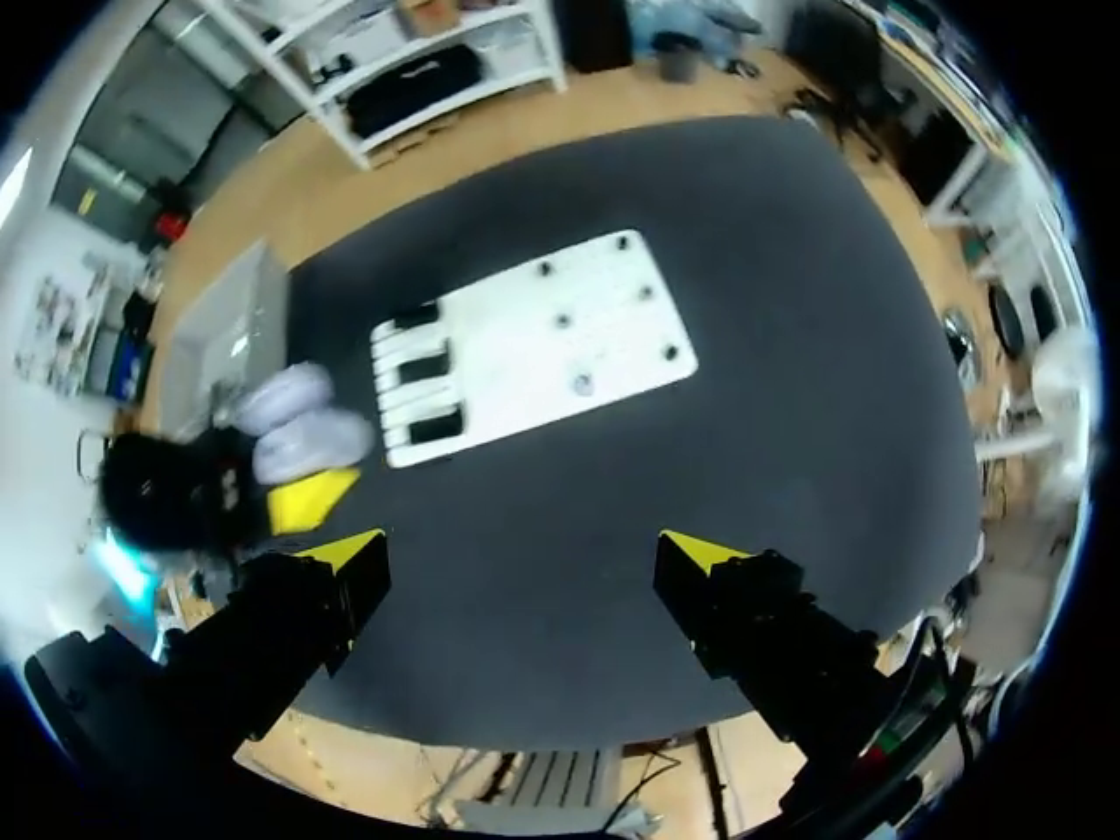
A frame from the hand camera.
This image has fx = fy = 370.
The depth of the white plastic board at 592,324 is 33 centimeters.
